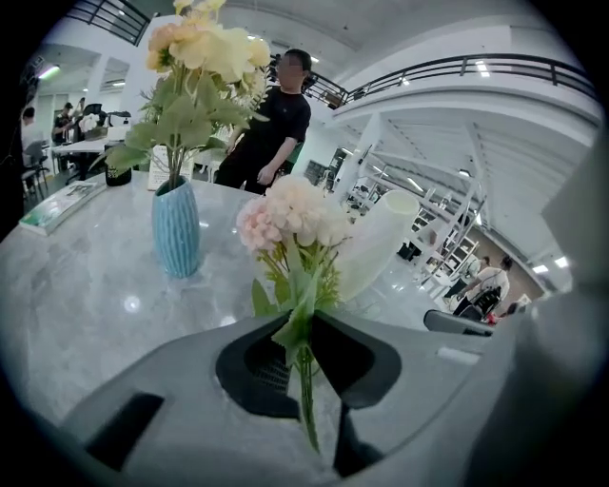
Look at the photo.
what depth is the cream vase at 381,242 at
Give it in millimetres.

Maybe 185mm.

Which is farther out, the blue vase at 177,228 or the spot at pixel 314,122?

The spot at pixel 314,122 is farther.

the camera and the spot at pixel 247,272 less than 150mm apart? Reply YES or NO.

NO

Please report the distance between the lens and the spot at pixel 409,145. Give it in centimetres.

290.6cm, roughly.

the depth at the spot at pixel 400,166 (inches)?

It's 82.5in away.

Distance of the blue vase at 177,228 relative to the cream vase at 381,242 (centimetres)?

I get 24.6cm.

